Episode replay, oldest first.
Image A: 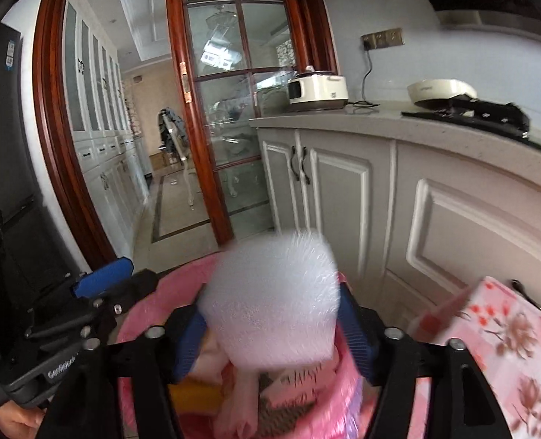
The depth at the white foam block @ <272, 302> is 8.5 centimeters.
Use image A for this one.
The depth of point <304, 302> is 8.3 centimeters.
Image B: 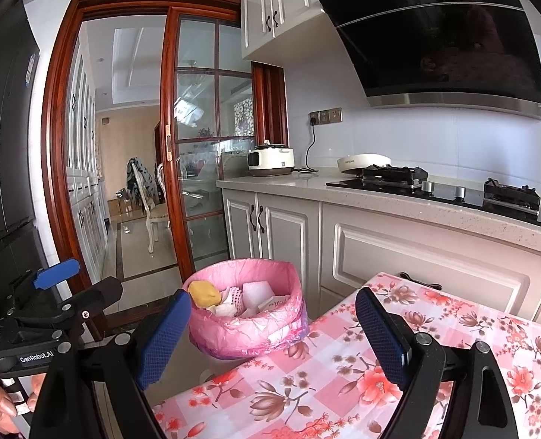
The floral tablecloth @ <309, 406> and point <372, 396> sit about 9.1 centimeters from each other.
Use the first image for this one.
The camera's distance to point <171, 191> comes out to 315.0 centimeters.
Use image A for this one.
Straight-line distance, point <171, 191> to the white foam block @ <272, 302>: 342.1 centimeters.
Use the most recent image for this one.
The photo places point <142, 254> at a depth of 237.9 centimeters.
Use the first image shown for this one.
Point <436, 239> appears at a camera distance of 36.0 centimeters.
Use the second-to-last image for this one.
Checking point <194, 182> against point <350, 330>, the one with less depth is point <350, 330>.
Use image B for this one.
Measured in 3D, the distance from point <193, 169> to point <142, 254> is 157.2 centimeters.
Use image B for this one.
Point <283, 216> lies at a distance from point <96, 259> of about 196.5 centimeters.
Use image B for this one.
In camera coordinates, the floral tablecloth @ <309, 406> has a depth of 22.9 centimeters.
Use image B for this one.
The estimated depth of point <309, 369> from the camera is 29.5 centimeters.
